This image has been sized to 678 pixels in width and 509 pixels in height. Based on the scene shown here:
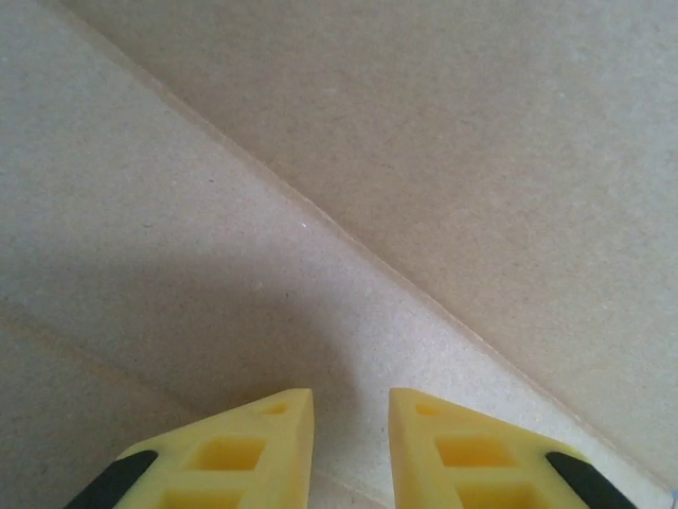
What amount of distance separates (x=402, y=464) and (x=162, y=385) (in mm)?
52

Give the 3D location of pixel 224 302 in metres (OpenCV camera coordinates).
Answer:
(-0.029, 0.011, 0.100)

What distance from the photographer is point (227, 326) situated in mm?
99

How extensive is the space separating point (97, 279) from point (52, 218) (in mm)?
15

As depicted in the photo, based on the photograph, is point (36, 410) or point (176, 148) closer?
point (36, 410)

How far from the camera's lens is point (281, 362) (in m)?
0.104

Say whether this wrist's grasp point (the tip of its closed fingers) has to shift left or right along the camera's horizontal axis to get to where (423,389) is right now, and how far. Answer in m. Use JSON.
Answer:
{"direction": "right", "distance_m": 0.022}

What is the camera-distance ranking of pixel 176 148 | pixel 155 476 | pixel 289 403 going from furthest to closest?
pixel 176 148, pixel 289 403, pixel 155 476

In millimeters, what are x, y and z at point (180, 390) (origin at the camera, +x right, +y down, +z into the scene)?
(-35, 29, 90)

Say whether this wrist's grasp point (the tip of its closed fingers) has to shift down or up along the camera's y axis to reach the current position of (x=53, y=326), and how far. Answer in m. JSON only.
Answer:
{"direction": "up", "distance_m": 0.021}

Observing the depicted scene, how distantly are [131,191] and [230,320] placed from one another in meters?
0.037

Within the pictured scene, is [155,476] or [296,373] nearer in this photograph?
[155,476]

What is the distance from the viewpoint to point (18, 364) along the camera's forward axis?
0.076 metres

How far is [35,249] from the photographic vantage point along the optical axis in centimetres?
8.2

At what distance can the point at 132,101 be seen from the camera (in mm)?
99

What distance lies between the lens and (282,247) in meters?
0.111

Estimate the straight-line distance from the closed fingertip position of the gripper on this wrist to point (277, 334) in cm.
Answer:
2.7

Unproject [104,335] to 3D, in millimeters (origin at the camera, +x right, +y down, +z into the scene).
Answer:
(-49, 17, 85)

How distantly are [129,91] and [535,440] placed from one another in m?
0.113

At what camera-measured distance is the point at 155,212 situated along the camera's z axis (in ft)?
0.316

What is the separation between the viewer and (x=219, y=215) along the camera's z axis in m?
0.104

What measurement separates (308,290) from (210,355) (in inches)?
1.19

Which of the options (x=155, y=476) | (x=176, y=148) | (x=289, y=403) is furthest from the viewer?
(x=176, y=148)

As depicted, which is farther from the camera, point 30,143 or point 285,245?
point 285,245

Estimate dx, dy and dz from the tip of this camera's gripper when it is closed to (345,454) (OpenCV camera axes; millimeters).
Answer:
(-1, 17, 15)

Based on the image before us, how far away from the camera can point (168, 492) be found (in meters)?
0.056
